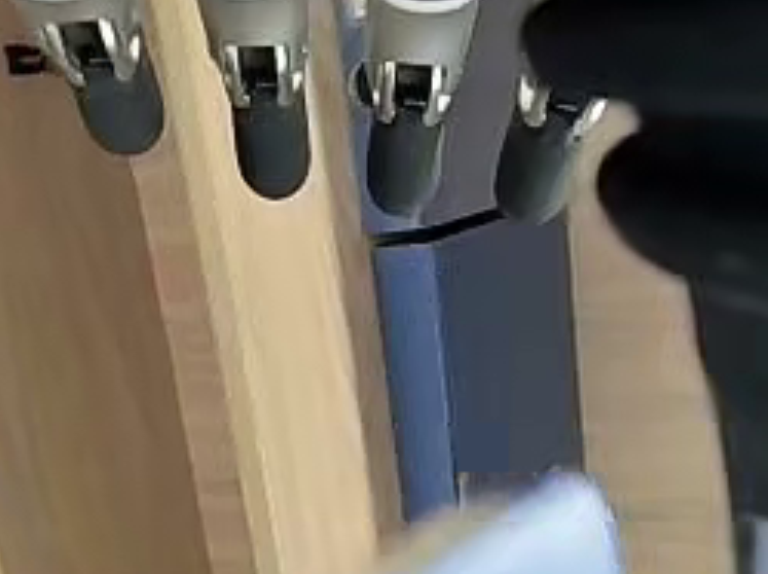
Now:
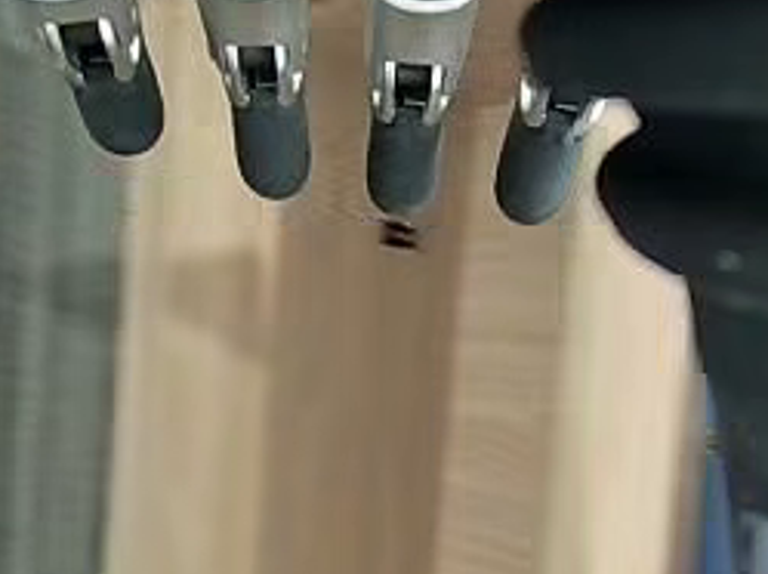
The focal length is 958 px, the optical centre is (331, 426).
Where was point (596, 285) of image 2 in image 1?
[208, 105]
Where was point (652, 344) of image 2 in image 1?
hidden
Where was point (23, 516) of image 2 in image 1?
out of view
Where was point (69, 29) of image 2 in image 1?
on the gripper
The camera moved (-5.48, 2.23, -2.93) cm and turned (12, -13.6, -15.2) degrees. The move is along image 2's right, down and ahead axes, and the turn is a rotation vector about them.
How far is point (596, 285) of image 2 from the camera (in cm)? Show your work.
Match in image 1: (208, 105)
Lens distortion: small
With the camera's turn undone = (208, 105) rotated by (-12, 13.6, 15.2) degrees = (494, 323)
Disparity in x = 494 - 596 = -102 px
Pixels from centre = 494 - 331 = 163 px
Depth = (focal length * move right - pixels from centre * move ahead) / disparity = (958 * (-5.48) - 163 * (-2.93)) / (-102) = (-5249.84 - (-477.59)) / (-102) = -4772.25 / (-102) = 46.8 cm
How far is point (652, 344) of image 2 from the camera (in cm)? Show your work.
Match in image 1: hidden, so can't triangulate
Estimated depth: about 47.5 cm
